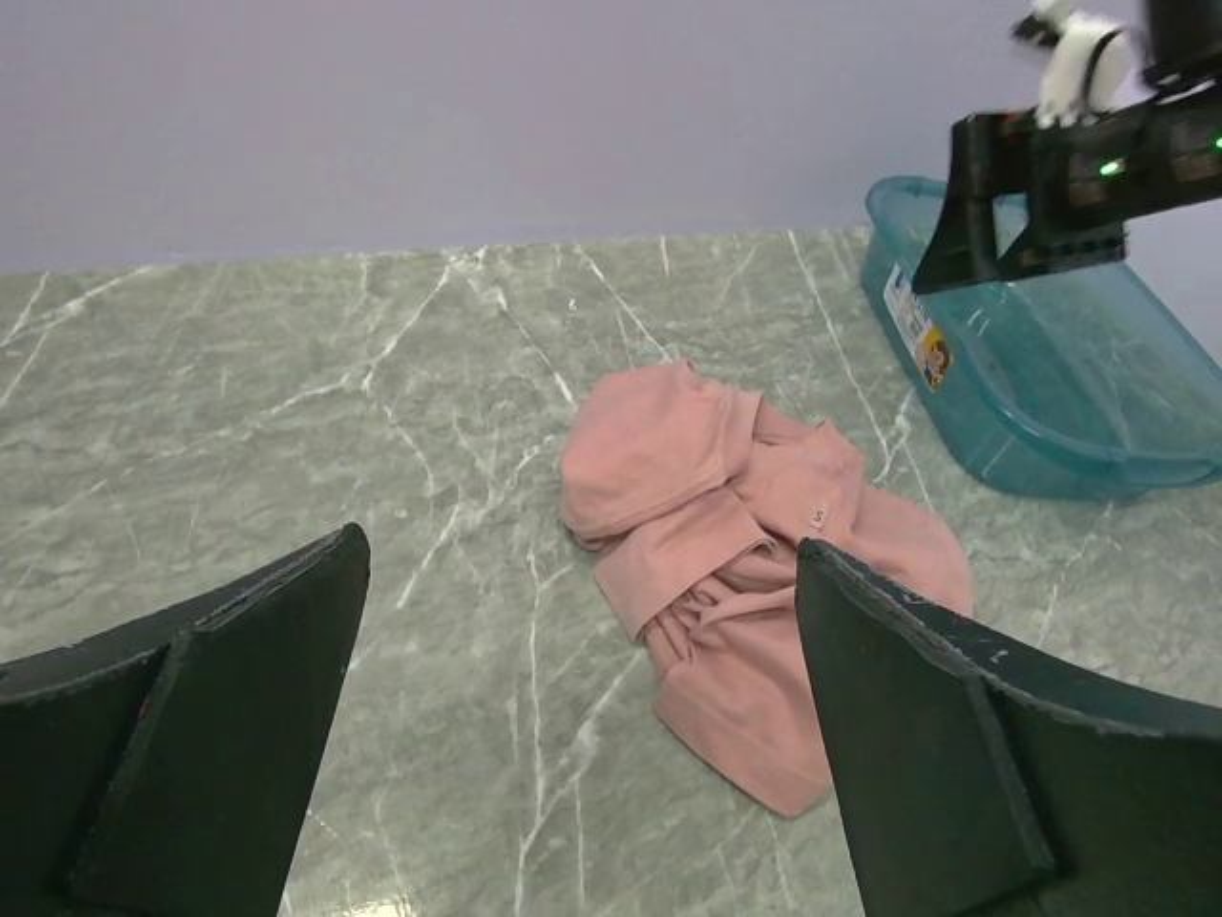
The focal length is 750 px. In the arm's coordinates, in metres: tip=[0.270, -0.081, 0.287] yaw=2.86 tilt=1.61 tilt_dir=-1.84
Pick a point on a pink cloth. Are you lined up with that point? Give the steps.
Pink cloth: at (694, 488)
Going straight down, the gripper lands at: (488, 883)
Offset right in the picture ~ 0.088 m
Offset up in the picture ~ 0.189 m
Picture right, in the arm's axes = (cos(yaw), sin(yaw)) = (cos(2.86), sin(2.86)) = (-0.961, 0.278)
Picture up, in the arm's axes = (-sin(yaw), cos(yaw)) = (-0.278, -0.961)
Move = offset right * picture right + offset up * picture up = 0.088 * (-0.961, 0.278) + 0.189 * (-0.278, -0.961) = (-0.137, -0.157) m
New position = tip + move = (0.270, -0.081) + (-0.137, -0.157) = (0.133, -0.238) m
Length of the move = sqrt((-0.137)**2 + (-0.157)**2) = 0.208 m
Lined up (within 0.02 m)? 0.208 >= 0.02, so no
